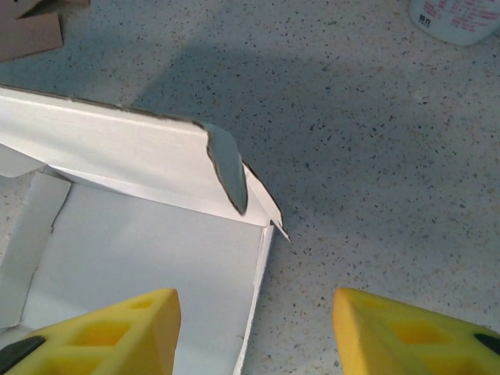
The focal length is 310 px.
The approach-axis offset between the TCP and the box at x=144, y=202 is 15.9 centimetres.
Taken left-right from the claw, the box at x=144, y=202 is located 9.2 centimetres left.
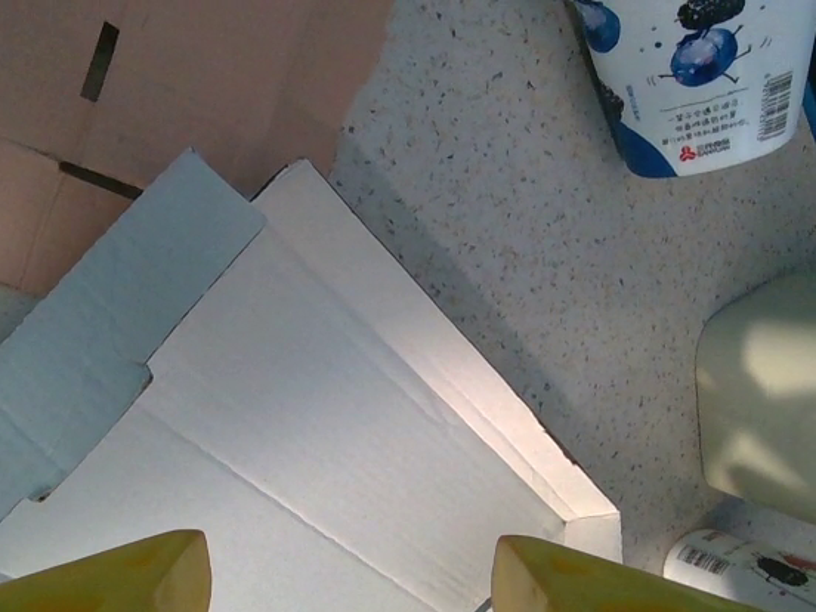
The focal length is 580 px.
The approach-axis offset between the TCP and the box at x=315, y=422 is 10.9 centimetres.
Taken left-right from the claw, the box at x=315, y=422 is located 1.3 centimetres left.
